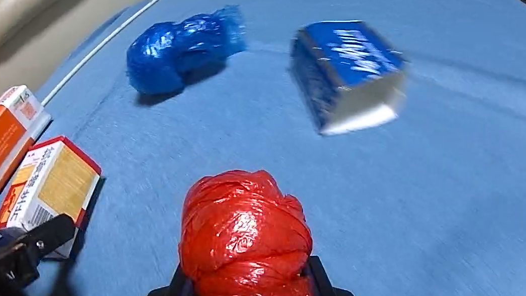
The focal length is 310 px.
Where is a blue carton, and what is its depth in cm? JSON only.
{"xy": [346, 70], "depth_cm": 17.4}
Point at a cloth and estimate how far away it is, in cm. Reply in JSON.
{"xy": [474, 213], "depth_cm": 13.4}
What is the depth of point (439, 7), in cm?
27.2
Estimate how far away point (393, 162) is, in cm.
17.1
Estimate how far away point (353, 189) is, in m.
0.17
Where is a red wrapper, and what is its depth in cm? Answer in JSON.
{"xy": [245, 238], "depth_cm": 9.7}
